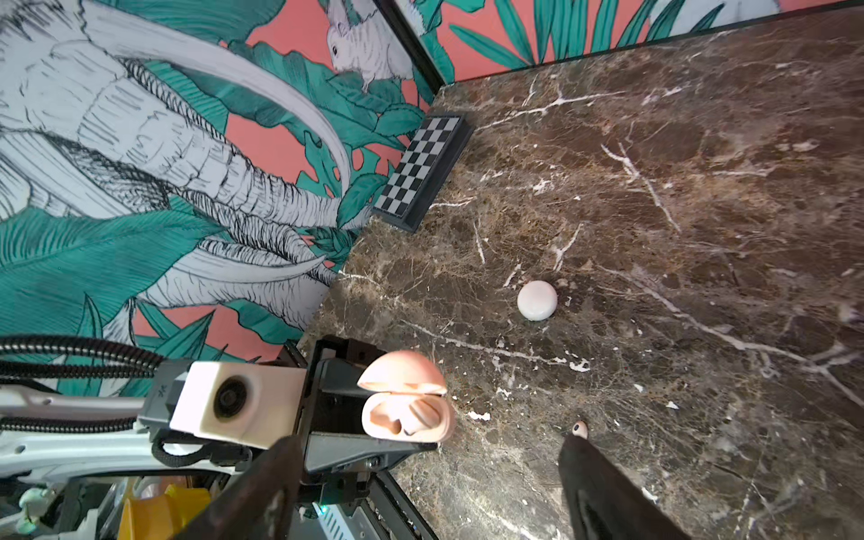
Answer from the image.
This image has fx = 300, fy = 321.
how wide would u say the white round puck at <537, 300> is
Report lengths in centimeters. 4.8 centimeters.
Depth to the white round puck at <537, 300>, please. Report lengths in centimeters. 38.4 centimeters.
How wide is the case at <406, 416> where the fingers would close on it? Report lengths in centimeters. 4.5 centimeters.
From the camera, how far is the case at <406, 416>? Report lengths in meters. 0.152 meters.
